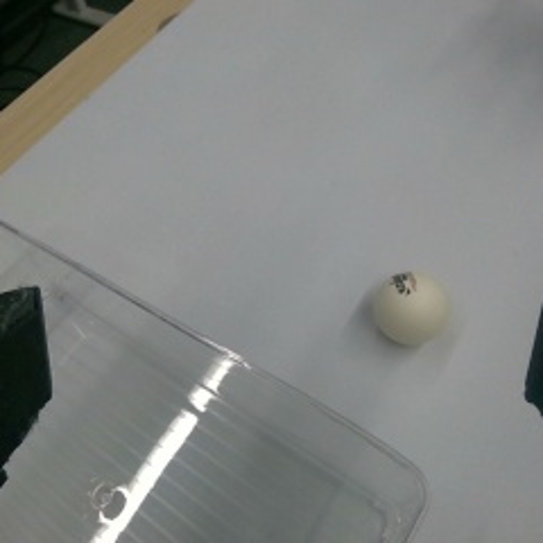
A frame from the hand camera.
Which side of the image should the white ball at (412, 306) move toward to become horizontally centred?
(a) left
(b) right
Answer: (a)
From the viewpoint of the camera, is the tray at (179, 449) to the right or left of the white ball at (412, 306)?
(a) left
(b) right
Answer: (a)
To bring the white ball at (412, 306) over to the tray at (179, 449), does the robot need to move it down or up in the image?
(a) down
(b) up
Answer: (a)
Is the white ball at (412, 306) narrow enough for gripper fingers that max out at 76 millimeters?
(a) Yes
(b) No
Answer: (a)
